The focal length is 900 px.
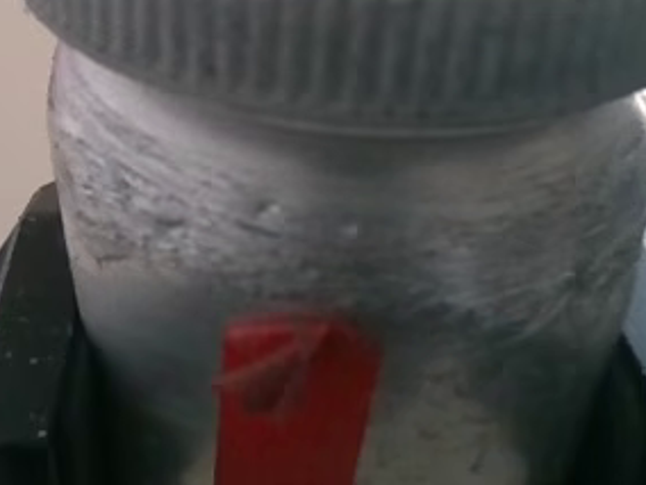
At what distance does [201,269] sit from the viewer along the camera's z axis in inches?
2.26

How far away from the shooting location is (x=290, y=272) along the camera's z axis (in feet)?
0.18

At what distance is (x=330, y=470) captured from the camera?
0.06 metres

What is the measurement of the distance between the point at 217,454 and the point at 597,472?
29 mm

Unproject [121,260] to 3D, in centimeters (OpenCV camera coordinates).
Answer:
(-1.4, 0.1, 5.9)

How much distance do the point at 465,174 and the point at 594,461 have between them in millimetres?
29

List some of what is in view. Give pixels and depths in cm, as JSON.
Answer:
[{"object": "jar", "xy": [351, 247], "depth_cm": 5.6}]

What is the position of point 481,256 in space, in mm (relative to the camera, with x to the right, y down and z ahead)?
(10, 1, 58)

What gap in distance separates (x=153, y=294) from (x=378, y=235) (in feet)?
0.05

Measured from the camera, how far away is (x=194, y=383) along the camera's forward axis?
6.2cm

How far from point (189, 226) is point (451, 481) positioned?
0.087ft

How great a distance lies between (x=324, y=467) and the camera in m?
0.06

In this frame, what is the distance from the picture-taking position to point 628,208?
0.06 m

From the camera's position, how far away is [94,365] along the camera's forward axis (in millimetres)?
67

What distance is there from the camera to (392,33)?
2.02 inches
